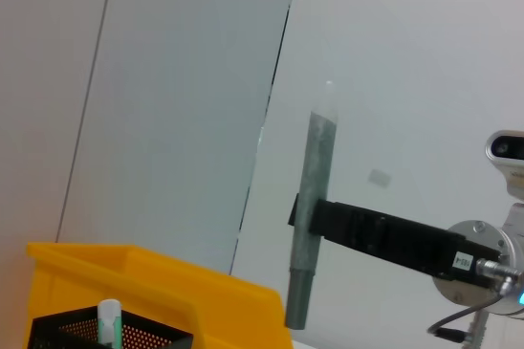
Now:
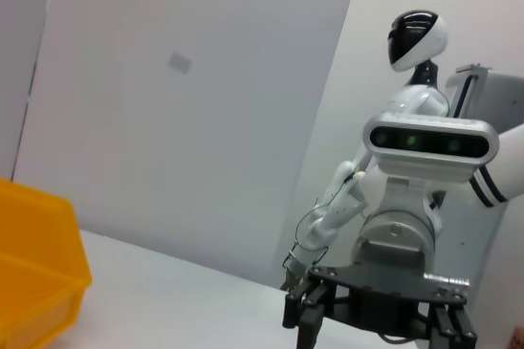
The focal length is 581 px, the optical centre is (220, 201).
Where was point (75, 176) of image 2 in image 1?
[281, 287]
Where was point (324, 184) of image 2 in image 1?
out of view
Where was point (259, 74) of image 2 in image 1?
[462, 184]
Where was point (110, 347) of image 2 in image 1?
out of view
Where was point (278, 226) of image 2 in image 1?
[496, 342]
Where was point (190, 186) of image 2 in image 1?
[394, 298]
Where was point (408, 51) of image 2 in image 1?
out of view
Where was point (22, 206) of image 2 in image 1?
[238, 297]
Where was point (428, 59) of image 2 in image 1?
out of view
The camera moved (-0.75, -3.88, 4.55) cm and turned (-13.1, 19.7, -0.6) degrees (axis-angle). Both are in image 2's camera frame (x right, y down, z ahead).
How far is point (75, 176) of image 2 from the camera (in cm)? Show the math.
Match in image 1: (281, 287)
Lens distortion: small
Corrected for the turn = (281, 287) rotated by (13.1, -19.7, 0.6) degrees = (77, 152)
Parallax in y = 152 - 176 = -24 px
Pixels from centre = 152 - 201 = -49 px
Depth = (focal length · move down - pixels from centre · move ahead) / parallax = (581 · (-3.88) - (-49) · 4.55) / (-24) = (-2254.28 - (-222.95)) / (-24) = -2031.33 / (-24) = 84.6 cm
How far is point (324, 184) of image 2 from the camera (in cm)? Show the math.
Match in image 1: out of view, so can't triangulate
Estimated depth ≈ 251.8 cm
